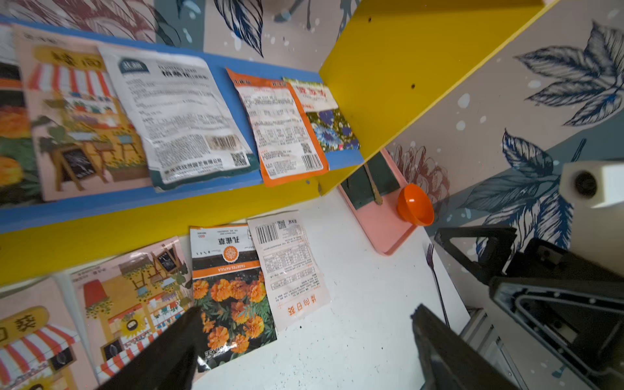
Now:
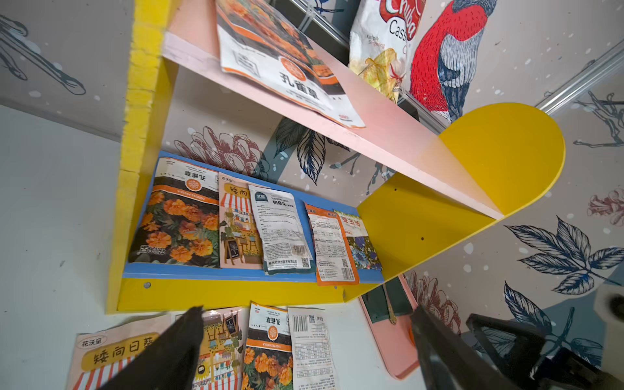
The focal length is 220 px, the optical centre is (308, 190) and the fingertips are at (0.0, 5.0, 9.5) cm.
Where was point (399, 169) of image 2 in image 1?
out of view
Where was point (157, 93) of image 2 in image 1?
out of view
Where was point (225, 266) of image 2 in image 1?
[59, 196]
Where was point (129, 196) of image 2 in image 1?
out of view
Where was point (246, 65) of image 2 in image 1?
out of view
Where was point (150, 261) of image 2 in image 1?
out of view
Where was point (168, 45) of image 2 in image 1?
out of view
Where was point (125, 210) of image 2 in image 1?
out of view
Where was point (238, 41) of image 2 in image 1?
out of view
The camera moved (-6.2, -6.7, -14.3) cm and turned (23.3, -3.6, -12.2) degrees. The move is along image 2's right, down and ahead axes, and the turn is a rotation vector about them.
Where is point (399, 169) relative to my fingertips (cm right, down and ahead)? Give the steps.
Match in image 1: out of view, so can't triangulate
Depth ≈ 21.2 cm
Right of the camera = (x - centre x) · depth / focal length = (399 - 308) · 21.2 / 220 = 8.8 cm
Down from the camera = (y - centre y) · depth / focal length = (169 - 190) · 21.2 / 220 = -2.0 cm
Offset = (right, down, depth) - fingertips = (8.8, -2.0, 21.2) - (0.0, 5.0, 9.5) = (8.8, -7.0, 11.7) cm
Between the fingers? no
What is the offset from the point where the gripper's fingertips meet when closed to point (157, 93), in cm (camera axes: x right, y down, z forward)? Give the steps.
Match in image 1: out of view, so can't triangulate
Depth ≈ 13.0 cm
Right of the camera ≈ -8.9 cm
Down from the camera ≈ -5.4 cm
Offset = (right, down, depth) - fingertips = (-8.9, -5.4, 13.0) - (0.0, 5.0, 9.5) = (-8.9, -10.4, 3.5) cm
Between the fingers? no
